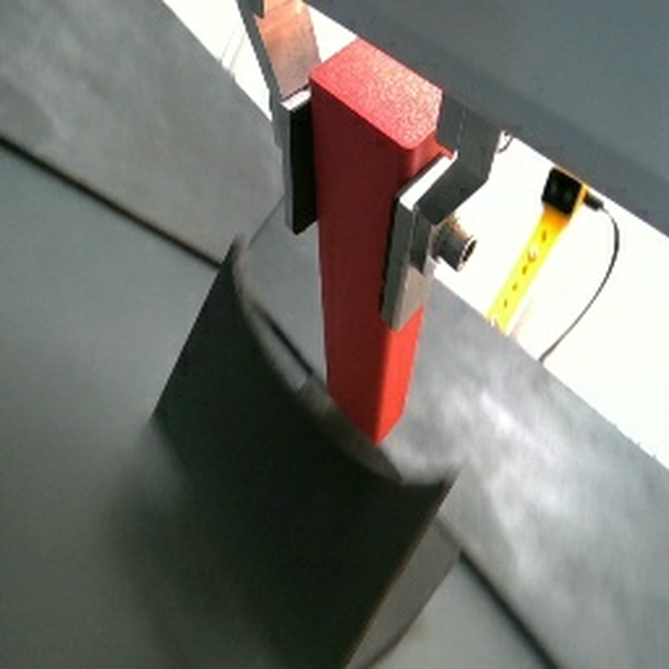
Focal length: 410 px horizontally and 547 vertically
The distance between the lens and the surface at <121, 273> is 11.6in.
Checking the surface at <523, 646> against the surface at <497, 450>, the one with less depth is the surface at <523, 646>.
The surface at <555, 636> appears at a camera distance of 11.3in.
Of the surface at <484, 408> and the surface at <338, 163>, the one farther from the camera is the surface at <484, 408>.
Seen from the camera, the surface at <586, 419> lies at a depth of 15.4in.
